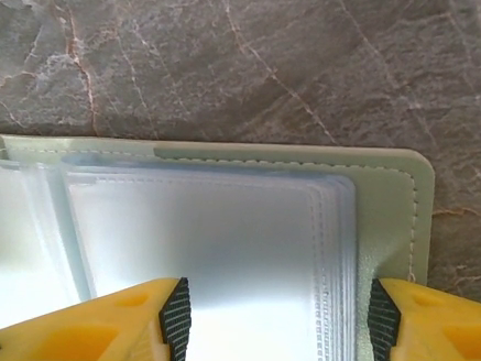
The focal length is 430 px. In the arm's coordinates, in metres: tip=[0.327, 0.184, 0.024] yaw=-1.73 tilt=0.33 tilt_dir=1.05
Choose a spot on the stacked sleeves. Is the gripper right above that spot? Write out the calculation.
Stacked sleeves: pixel (208, 239)
Going straight down, the gripper lands at: (284, 285)
Gap right in the picture ~ -0.018 m
Gap up in the picture ~ 0.009 m
Picture right, in the arm's axes = (cos(yaw), sin(yaw)) = (cos(-1.73), sin(-1.73)) = (-0.159, -0.987)
Picture up, in the arm's axes = (-sin(yaw), cos(yaw)) = (0.987, -0.159)
Move = gap right * picture right + gap up * picture up = -0.018 * (-0.159, -0.987) + 0.009 * (0.987, -0.159) = (0.012, 0.016) m
New position = tip + move = (0.327, 0.184) + (0.012, 0.016) = (0.339, 0.200) m
Distance to move = sqrt(0.012**2 + 0.016**2) = 0.02000 m
Lined up (within 0.02 m)? 0.02000 >= 0.02, so no
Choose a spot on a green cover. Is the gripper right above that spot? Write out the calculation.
Green cover: pixel (394, 206)
Going straight down, the gripper lands at: (284, 285)
Gap right in the picture ~ 0.022 m
Gap up in the picture ~ 0.022 m
Picture right, in the arm's axes = (cos(yaw), sin(yaw)) = (cos(-1.73), sin(-1.73)) = (-0.159, -0.987)
Picture up, in the arm's axes = (-sin(yaw), cos(yaw)) = (0.987, -0.159)
Move = gap right * picture right + gap up * picture up = 0.022 * (-0.159, -0.987) + 0.022 * (0.987, -0.159) = (0.018, -0.025) m
New position = tip + move = (0.327, 0.184) + (0.018, -0.025) = (0.345, 0.159) m
Distance to move = sqrt(0.018**2 + (-0.025)**2) = 0.031 m
Lined up (within 0.02 m)? 0.031 >= 0.02, so no
